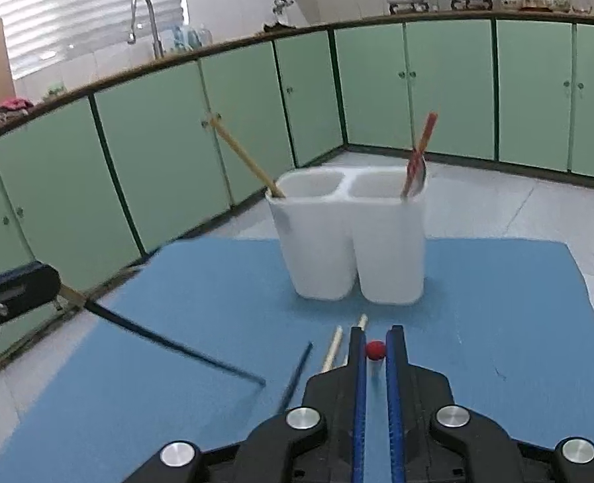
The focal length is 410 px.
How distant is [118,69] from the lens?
5.881 ft

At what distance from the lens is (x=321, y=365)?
351 millimetres

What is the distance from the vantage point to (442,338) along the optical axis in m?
0.345

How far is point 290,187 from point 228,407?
227 millimetres

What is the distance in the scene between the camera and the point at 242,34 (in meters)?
2.256

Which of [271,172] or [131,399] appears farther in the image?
[271,172]

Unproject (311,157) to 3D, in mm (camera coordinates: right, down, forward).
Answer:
(74, -458, 2199)

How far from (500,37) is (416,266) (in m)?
1.584

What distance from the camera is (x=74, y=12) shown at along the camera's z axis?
1.529 metres

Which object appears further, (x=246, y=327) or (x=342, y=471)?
(x=246, y=327)

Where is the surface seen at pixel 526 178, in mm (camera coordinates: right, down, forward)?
(1054, -296, 1659)

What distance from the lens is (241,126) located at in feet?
5.918

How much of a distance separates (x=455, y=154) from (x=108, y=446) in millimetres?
1979

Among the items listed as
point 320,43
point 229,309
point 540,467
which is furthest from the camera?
point 320,43

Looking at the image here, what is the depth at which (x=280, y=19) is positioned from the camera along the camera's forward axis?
7.664ft

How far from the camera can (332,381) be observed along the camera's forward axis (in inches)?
3.72

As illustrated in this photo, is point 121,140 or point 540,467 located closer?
point 540,467

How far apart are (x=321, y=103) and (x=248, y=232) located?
0.899m

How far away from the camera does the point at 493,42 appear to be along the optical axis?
1477 mm

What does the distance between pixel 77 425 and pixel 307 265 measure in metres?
0.294

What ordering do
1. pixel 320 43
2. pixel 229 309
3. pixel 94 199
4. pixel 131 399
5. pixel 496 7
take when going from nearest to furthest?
pixel 131 399 → pixel 229 309 → pixel 94 199 → pixel 496 7 → pixel 320 43

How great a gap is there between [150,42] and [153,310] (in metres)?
1.888

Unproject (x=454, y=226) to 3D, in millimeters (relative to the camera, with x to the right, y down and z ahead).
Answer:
(587, -57, 1443)
